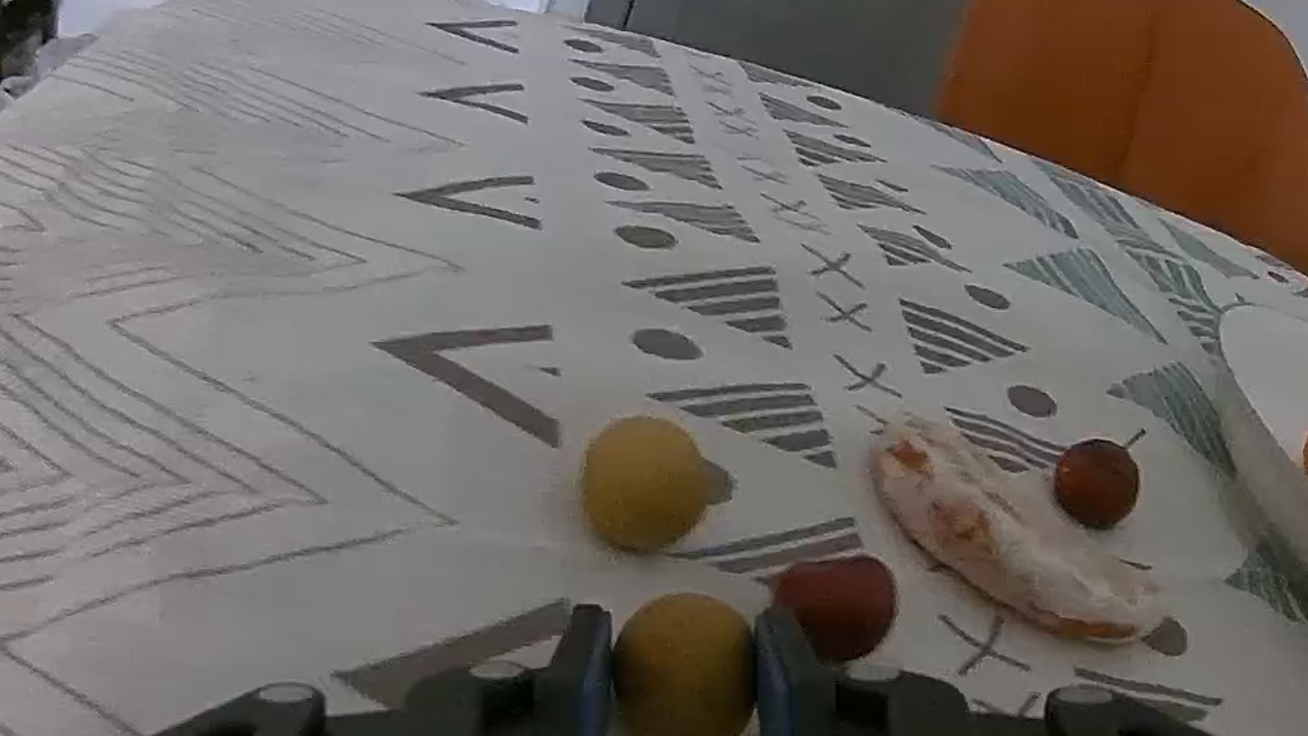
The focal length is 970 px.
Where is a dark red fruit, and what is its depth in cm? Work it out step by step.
Pixel: (839, 603)
Edges: (810, 562), (880, 643)
Size in pixels = √((880 - 810)² + (643 - 562)²) = 107 px
Real size ≈ 2.2 cm
Distance = focal length × real size / size in pixels = 970 × 2.2 / 107 = 19.9 cm
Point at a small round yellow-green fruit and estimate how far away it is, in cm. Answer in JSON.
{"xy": [682, 674], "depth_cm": 13.3}
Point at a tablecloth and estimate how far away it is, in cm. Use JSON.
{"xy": [175, 337], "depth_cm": 19.9}
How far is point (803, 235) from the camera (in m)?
0.33
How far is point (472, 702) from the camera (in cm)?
9.6
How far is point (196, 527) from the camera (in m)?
0.16
